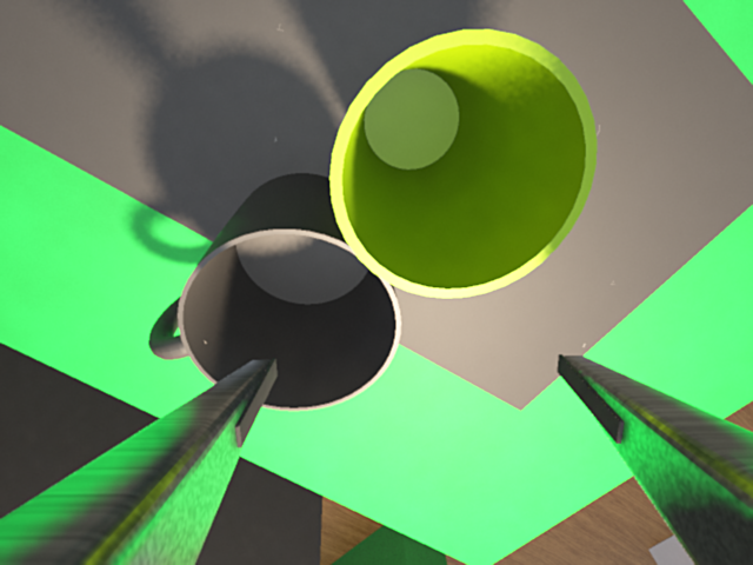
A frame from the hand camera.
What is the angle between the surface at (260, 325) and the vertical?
Approximately 3 degrees
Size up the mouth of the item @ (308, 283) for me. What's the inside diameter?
Approximately 7.9cm
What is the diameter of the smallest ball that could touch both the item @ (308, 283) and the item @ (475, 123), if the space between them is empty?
Approximately 0.7cm
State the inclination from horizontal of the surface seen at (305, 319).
Approximately 87 degrees
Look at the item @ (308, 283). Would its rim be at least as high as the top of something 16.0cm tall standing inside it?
No
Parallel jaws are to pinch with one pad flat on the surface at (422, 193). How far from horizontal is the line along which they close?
Approximately 6 degrees
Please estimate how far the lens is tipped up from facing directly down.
Approximately 29 degrees
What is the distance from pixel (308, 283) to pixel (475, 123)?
Approximately 12.0cm
